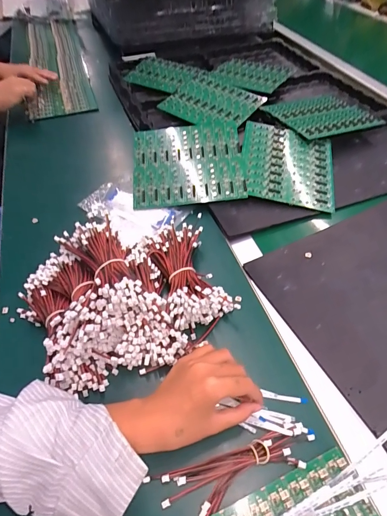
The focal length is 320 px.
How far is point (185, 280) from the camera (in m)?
0.432
